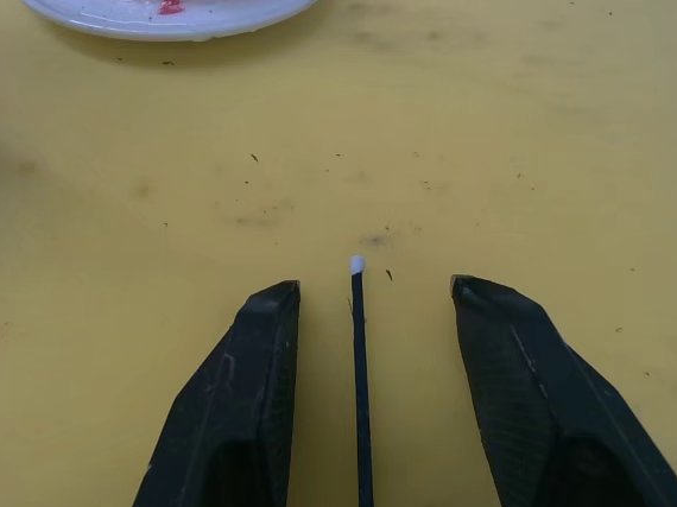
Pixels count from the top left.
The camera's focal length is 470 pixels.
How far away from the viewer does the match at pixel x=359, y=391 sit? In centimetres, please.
About 9.3 centimetres.
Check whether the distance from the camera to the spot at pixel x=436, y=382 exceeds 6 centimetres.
yes
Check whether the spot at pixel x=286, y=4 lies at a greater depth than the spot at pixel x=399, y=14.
no
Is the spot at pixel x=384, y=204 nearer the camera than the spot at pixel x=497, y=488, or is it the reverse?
The spot at pixel x=497, y=488 is closest.
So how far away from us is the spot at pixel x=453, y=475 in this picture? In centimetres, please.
Looks like 8.4 centimetres.
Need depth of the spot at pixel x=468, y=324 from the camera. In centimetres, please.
Estimated at 9.1 centimetres.
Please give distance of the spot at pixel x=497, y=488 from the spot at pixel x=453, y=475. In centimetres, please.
It comes to 0.8 centimetres.
